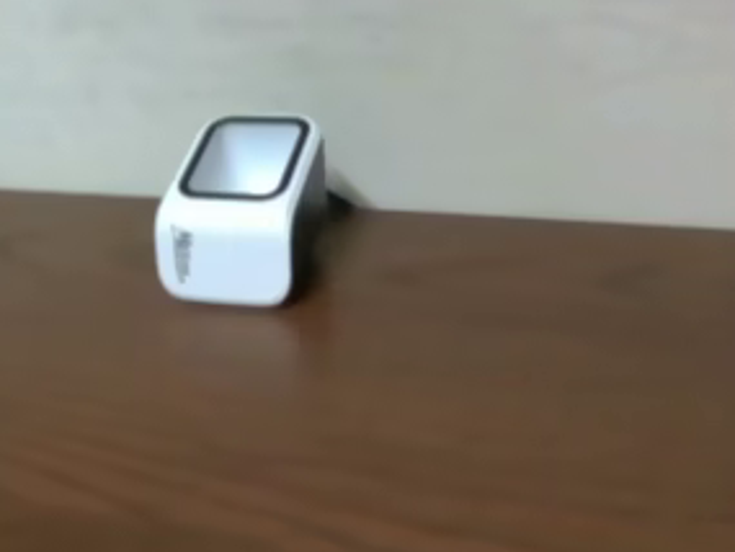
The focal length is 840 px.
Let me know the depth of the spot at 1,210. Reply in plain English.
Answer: I'd estimate 0.679m.
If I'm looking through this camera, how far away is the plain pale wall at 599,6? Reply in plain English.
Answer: The depth is 0.536m.
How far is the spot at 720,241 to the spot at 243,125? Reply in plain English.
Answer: Just about 0.325m.
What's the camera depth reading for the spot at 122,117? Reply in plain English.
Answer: Its depth is about 0.662m.
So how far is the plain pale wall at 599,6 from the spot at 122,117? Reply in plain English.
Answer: The distance is about 0.365m.
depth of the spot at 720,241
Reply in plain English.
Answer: Depth: 0.563m.
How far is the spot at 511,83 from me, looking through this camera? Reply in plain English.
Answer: About 0.572m.
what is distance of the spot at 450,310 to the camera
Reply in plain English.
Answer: Depth: 0.500m.
